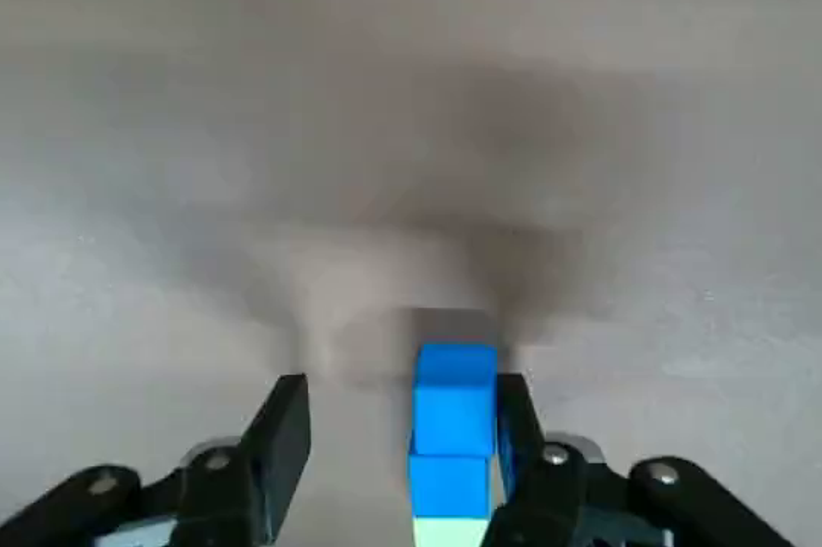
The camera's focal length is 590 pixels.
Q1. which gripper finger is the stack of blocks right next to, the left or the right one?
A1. the blocks are right next to the right finger.

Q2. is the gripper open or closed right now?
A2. open

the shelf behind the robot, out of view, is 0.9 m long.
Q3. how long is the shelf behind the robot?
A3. 0.9 m

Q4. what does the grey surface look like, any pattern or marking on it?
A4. it's plain and smooth with a slight sheen and some soft, blurry shadows.

